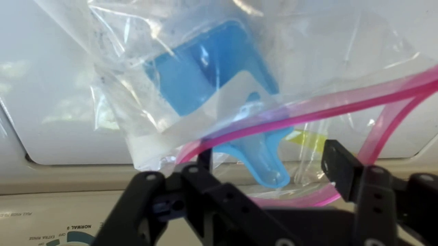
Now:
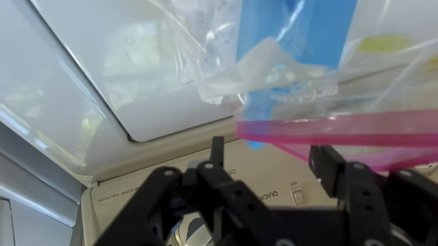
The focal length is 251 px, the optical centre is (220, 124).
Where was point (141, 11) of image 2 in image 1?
[57, 43]
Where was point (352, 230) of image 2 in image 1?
on the gripper
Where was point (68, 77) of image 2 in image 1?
out of view
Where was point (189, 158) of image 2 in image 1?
[90, 195]
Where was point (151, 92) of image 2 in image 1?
[59, 118]
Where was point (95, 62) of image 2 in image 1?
[1, 74]
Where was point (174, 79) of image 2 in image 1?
[86, 113]
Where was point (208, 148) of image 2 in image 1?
[116, 190]
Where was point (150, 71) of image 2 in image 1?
[61, 98]
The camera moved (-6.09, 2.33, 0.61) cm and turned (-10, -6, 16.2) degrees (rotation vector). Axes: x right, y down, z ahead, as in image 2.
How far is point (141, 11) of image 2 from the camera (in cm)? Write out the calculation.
Same point in image 1: (57, 43)
Lens distortion: small
Corrected for the turn = (57, 43) rotated by (10, 6, -16.2) degrees = (63, 45)
Shift in x = 63 - 141 = -78 px
Pixels from centre = 63 - 220 = -157 px
Depth = (focal length × move right - pixels from centre × move ahead) / shift = (251 × (-6.09) - (-157) × 0.61) / (-78) = (-1528.59 - (-95.77)) / (-78) = -1432.82 / (-78) = 18.4 cm
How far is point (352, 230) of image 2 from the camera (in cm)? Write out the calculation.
Same point in image 1: it moves with the camera, so can't triangulate
Depth ≈ 7.5 cm
